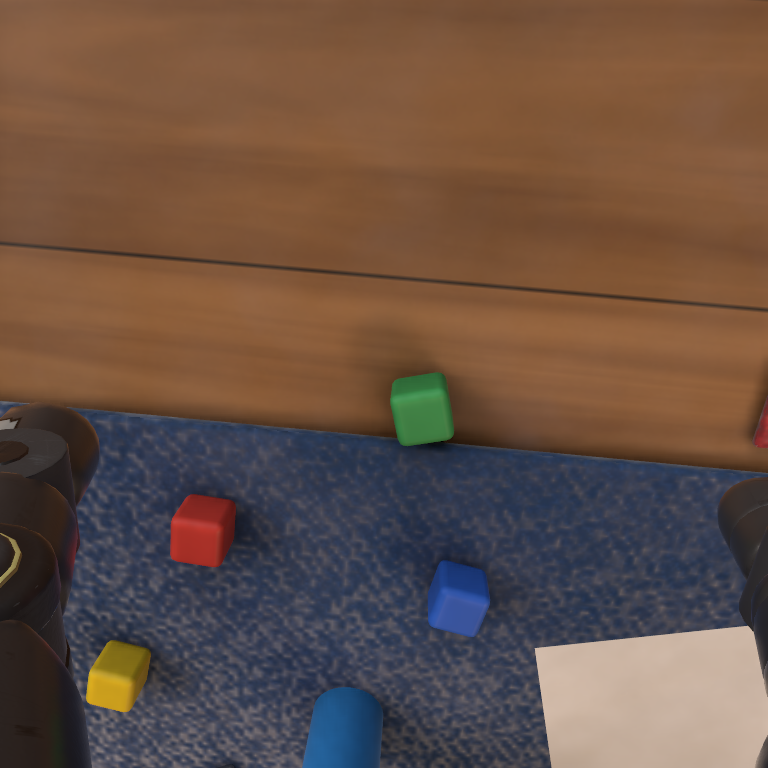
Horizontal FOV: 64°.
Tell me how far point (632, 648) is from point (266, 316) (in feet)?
0.663

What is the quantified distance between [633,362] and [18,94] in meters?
0.225

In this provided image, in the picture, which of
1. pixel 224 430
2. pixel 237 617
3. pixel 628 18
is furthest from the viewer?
pixel 237 617

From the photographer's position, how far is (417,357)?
221 mm

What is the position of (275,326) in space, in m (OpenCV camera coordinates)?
(-0.039, -0.021, 0.220)

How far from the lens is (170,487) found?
0.785 feet

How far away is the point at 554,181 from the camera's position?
19.6 centimetres

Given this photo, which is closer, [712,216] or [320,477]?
[712,216]

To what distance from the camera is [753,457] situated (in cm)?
22.7

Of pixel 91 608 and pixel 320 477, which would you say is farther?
pixel 91 608

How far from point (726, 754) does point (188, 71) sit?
351mm

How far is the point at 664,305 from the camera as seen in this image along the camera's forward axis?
0.209m

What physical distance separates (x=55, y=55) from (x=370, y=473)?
0.174 metres

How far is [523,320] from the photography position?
214mm

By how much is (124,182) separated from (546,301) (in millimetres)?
149

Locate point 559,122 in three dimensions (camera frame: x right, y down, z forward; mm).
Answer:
(55, -82, 190)

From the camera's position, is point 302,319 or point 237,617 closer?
point 302,319

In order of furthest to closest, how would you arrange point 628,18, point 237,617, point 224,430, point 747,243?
point 237,617
point 224,430
point 747,243
point 628,18

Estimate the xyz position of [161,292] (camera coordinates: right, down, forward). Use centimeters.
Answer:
(-8.0, -3.3, 21.8)

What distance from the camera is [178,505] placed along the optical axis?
242 mm

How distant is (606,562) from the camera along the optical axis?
0.787 feet

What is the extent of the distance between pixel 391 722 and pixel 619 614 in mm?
115

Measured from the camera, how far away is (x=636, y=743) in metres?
0.274
